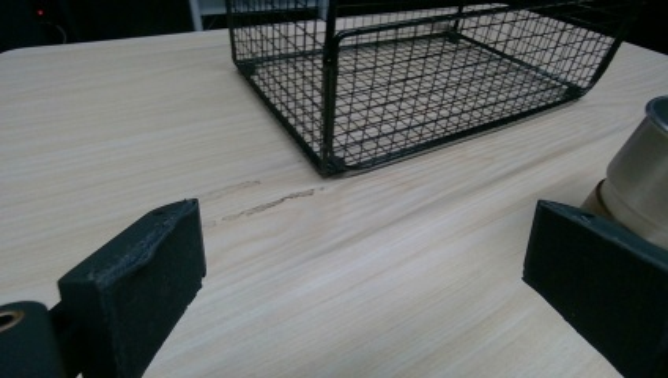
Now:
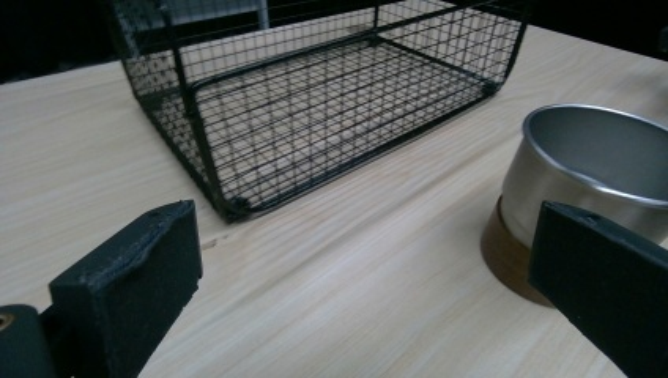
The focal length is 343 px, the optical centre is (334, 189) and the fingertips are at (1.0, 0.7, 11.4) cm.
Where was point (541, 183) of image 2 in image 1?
[663, 164]
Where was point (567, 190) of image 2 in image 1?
out of view
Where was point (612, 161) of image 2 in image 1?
out of view
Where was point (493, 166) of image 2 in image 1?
[579, 163]
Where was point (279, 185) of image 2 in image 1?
[372, 150]
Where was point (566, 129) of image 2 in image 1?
out of view
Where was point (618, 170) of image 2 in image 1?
out of view
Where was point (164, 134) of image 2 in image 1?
[262, 95]
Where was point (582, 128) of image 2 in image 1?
out of view
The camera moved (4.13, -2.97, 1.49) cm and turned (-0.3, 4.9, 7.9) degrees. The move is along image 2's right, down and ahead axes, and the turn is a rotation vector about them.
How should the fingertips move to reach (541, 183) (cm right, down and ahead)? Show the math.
In image 1: (663, 164)
Lens distortion: small
With the camera's turn undone = (663, 164) rotated by (0.3, -4.9, -7.9) degrees = (605, 124)
Shift in x = 605 - 541 = 64 px
Pixels from centre = 605 - 334 = 271 px
Depth = (focal length · move right - pixels from centre · move ahead) / shift = (343 · 4.13 - 271 · 1.49) / 64 = (1416.59 - 403.79) / 64 = 1012.8 / 64 = 15.8 cm
Right of the camera = (x - centre x) · depth / focal length = (541 - 334) · 15.8 / 343 = 9.5 cm
Down from the camera = (y - centre y) · depth / focal length = (183 - 189) · 15.8 / 343 = -0.3 cm
From the fingertips = (right, down, depth) - fingertips = (9.5, -0.3, 15.8) - (1.0, 0.7, 11.4) = (8.5, -1.0, 4.4) cm
If I closed now, would that point be between the fingertips? no
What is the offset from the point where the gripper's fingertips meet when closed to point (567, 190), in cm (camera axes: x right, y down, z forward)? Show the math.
In image 1: out of view, so can't triangulate
Depth ≈ 13.9 cm
Right of the camera ≈ 9.6 cm
Down from the camera ≈ 0.0 cm
From the fingertips = (right, down, depth) - fingertips = (9.6, 0.0, 13.9) - (1.0, 0.7, 11.4) = (8.6, -0.7, 2.5) cm
If I closed now, would that point be between the fingertips? no
